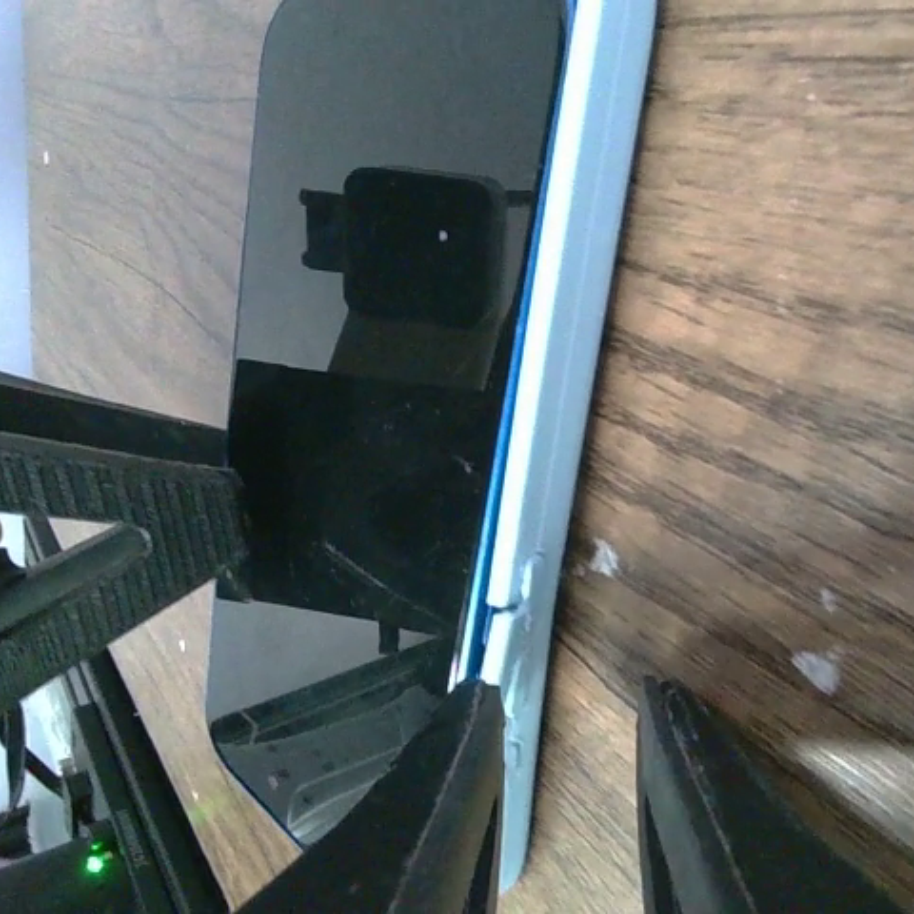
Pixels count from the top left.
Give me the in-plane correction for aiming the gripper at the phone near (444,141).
Left: 1.8 cm / up: 6.8 cm.

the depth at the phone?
10.2 cm.

